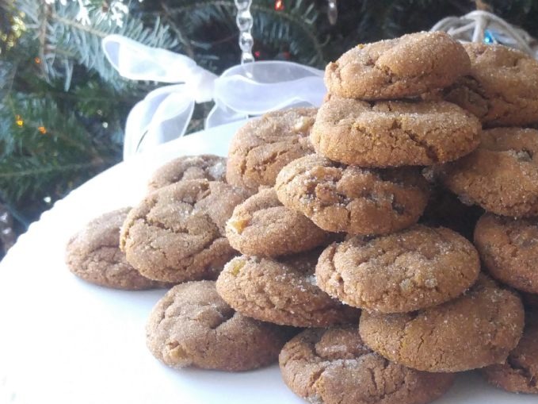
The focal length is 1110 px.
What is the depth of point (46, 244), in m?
0.45
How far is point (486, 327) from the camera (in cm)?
35.3
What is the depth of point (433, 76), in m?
0.37
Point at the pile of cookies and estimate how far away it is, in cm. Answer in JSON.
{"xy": [423, 236], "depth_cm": 36.4}
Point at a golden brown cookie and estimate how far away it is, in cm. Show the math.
Pixel: (353, 376)
Edges: (279, 356), (441, 395)
Apparent size = sqrt((441 - 279)^2 + (395 - 356)^2) = 167 px
True size: about 5.3 cm
Depth = focal length * true size / apparent size = 1110 * 5.3 / 167 = 35.2 cm
